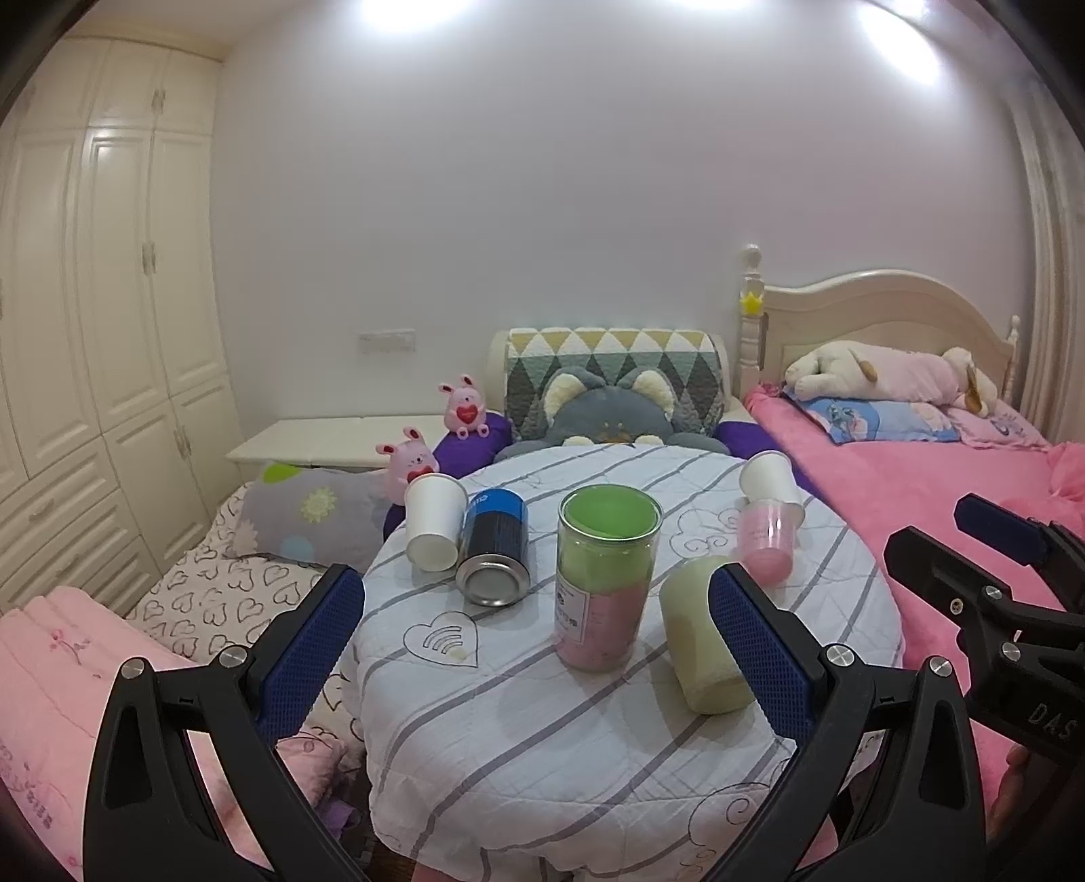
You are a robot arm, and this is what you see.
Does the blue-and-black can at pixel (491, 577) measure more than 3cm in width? Yes
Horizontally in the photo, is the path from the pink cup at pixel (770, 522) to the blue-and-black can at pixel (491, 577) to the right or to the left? left
